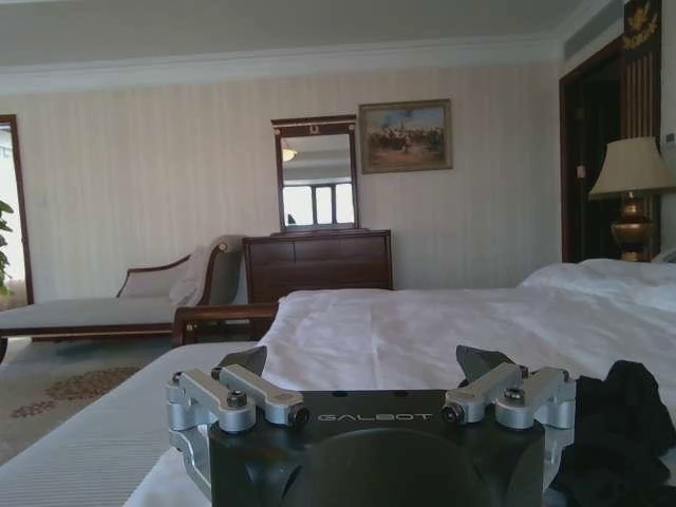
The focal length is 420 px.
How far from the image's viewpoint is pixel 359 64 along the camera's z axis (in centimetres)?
360.5

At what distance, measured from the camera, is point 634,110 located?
8.562 feet

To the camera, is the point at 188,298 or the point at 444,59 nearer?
the point at 188,298

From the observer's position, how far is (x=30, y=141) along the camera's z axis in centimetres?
369.6

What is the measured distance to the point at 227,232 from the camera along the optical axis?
373.1cm

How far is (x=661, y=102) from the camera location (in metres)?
2.415

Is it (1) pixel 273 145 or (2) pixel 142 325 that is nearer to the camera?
(2) pixel 142 325

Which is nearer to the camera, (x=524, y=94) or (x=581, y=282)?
(x=581, y=282)

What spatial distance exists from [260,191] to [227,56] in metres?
1.195

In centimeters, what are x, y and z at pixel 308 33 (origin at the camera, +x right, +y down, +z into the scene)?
(-23.9, -180.2, 329.4)

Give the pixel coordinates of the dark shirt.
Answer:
(618, 427)

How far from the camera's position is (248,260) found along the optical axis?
326.2 centimetres

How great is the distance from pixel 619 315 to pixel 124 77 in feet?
13.384

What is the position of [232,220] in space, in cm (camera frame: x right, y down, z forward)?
(-94.9, -35.0, 372.3)

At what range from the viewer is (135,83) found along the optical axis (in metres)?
3.652

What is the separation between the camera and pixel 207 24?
3.073 m

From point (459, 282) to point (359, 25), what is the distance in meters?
2.278

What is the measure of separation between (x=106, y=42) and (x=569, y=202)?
399.1 centimetres
